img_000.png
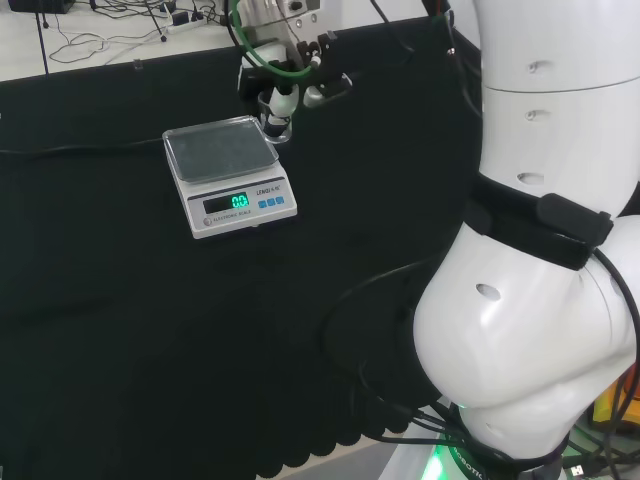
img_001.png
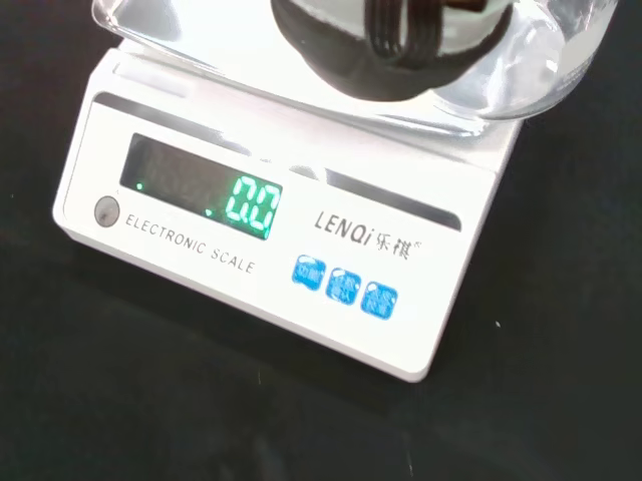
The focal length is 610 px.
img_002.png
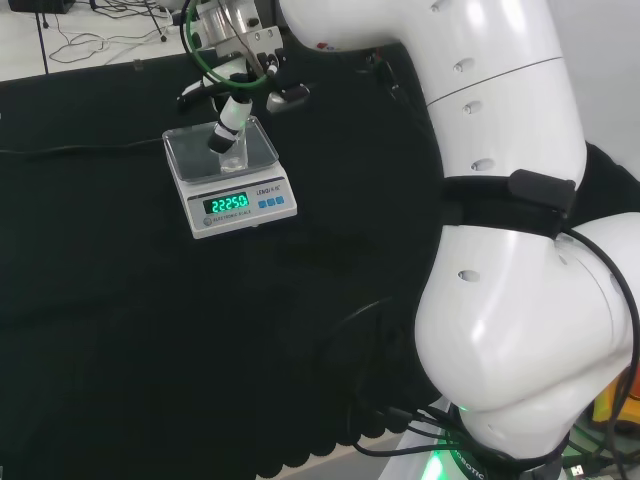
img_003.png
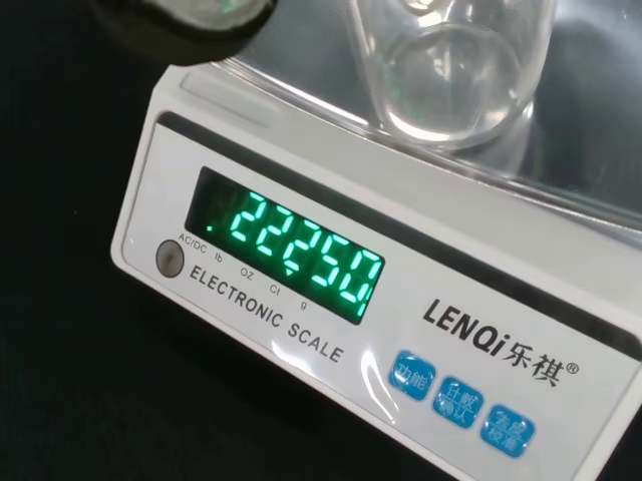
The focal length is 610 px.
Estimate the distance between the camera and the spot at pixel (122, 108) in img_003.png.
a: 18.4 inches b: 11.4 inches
b
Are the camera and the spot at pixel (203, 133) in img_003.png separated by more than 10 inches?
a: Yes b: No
b
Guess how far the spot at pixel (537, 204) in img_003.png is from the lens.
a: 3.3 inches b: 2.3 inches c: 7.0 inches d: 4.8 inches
c
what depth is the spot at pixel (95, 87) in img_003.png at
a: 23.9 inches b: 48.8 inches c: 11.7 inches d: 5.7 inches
c
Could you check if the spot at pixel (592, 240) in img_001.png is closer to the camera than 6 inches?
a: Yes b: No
b
